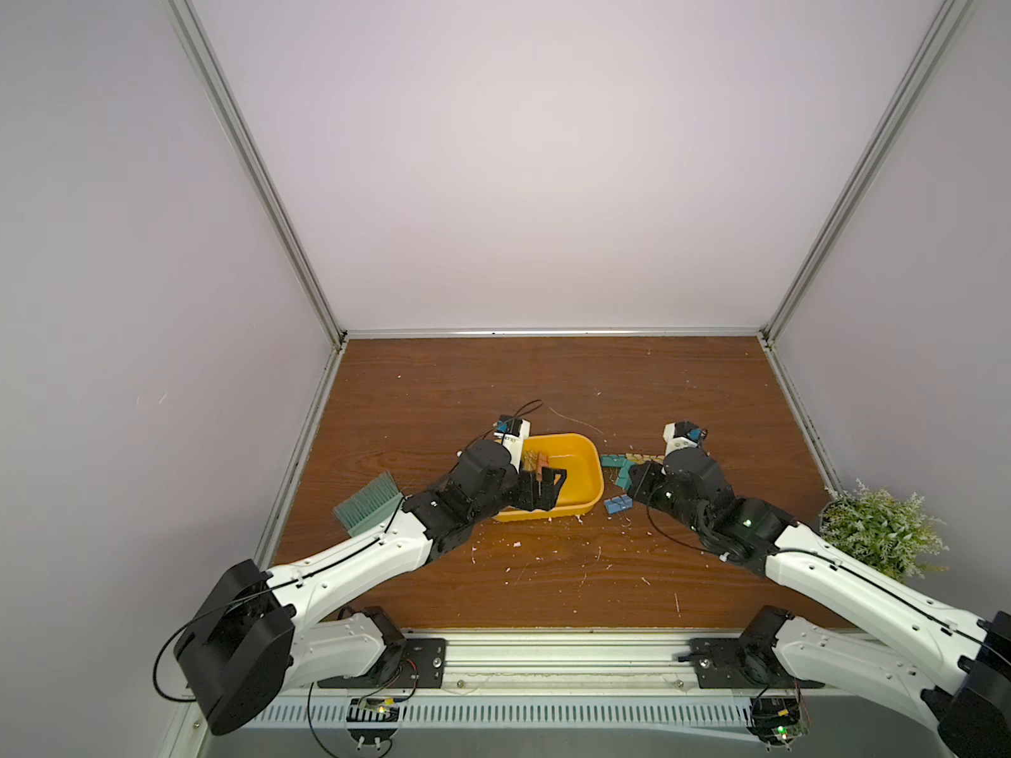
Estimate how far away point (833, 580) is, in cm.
48.4
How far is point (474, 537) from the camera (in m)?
0.888
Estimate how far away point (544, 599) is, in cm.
81.9
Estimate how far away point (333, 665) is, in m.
0.563
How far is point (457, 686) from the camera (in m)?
0.731
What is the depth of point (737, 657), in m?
0.737
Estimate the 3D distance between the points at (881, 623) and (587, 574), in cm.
47.2
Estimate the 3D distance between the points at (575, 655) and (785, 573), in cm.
40.3
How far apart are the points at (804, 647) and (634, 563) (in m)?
0.304
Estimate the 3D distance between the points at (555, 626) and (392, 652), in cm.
27.6
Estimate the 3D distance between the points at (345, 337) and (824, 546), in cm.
117.1
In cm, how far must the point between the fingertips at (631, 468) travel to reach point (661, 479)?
10.7
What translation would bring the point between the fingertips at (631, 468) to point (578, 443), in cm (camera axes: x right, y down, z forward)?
-8.0, -2.6, 12.8
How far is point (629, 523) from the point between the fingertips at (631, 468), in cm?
15.6
